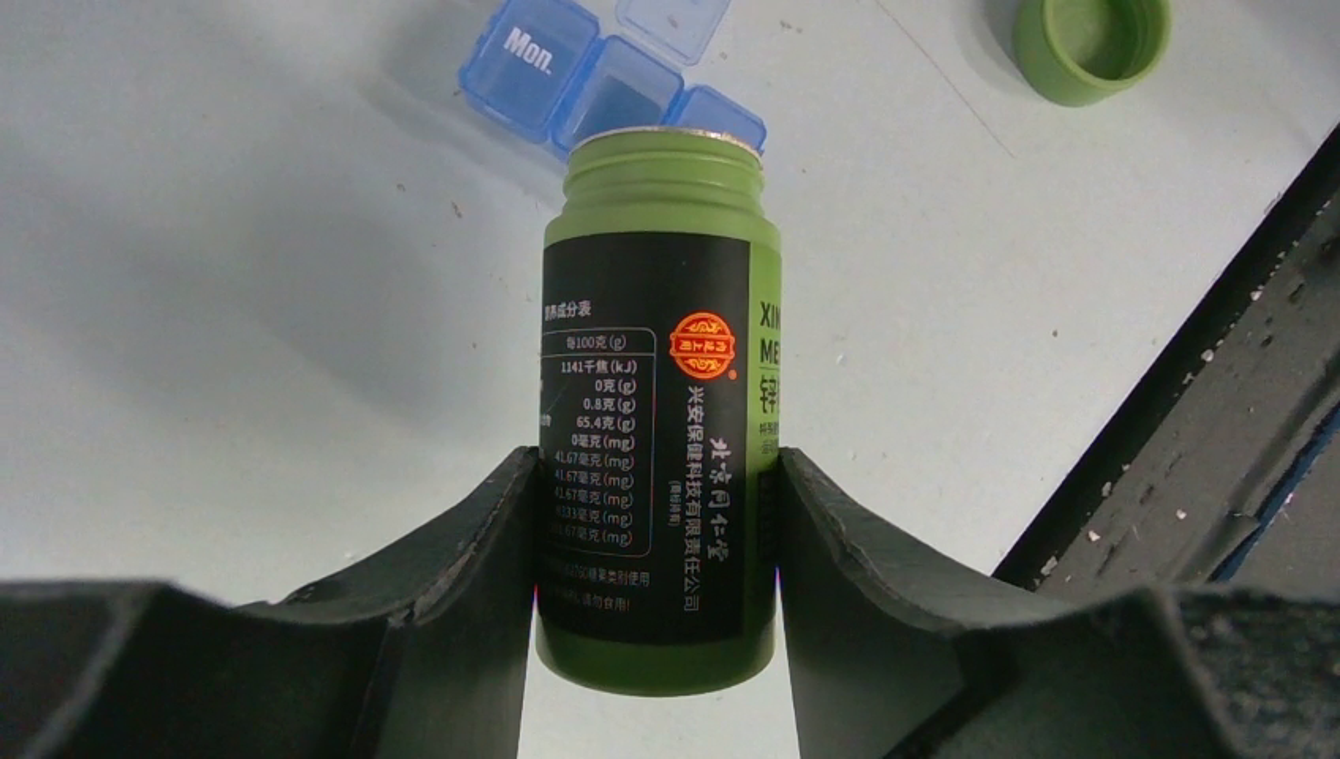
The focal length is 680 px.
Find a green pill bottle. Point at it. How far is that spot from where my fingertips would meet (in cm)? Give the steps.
Where the fingertips would meet: at (667, 467), depth: about 14.9 cm
Green pill bottle: at (659, 394), depth: about 11.9 cm
Forward = object depth - fingertip depth = 11.9 - 14.9 = -3.0 cm
Right of the fingertips: about -0.1 cm
Down from the fingertips: about -1.7 cm
Distance = sqrt(forward^2 + right^2 + down^2) = sqrt((-3.0)^2 + (-0.1)^2 + (-1.7)^2) = 3.4 cm
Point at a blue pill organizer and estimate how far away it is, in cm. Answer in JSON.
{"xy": [547, 70], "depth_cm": 19.3}
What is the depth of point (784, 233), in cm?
22.9
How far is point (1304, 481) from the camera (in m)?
0.264
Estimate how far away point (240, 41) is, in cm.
19.9
